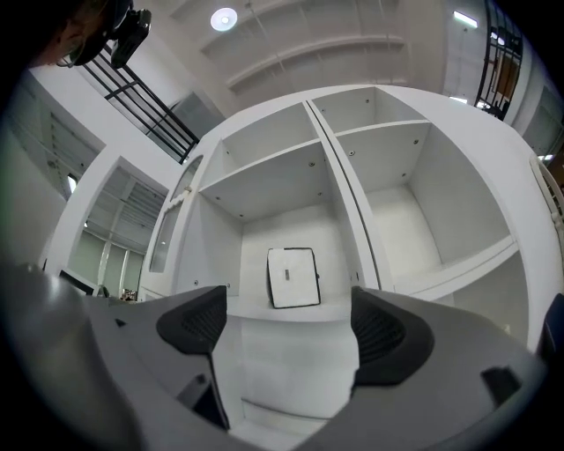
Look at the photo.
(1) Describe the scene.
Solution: A fisheye view shows two dark grey gripper fingers in front of a white shelving unit with open compartments. A flat white item with dark edges and a small dark mark in the middle stands in one compartment, and the others in view look mostly empty. Around the unit are a white ceiling with lights, dark railings or frames, and window-like openings on the left.
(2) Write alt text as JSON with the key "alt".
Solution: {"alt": "Fisheye view of a gripper facing a white cabinet with a white, dark-edged item on one shelf"}
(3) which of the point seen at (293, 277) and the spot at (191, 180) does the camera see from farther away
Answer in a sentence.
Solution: That's the spot at (191, 180).
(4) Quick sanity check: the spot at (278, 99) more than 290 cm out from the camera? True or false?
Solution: false
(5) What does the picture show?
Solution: It shows a gripper pointed at open white shelves, one of which holds a white item with dark edges.
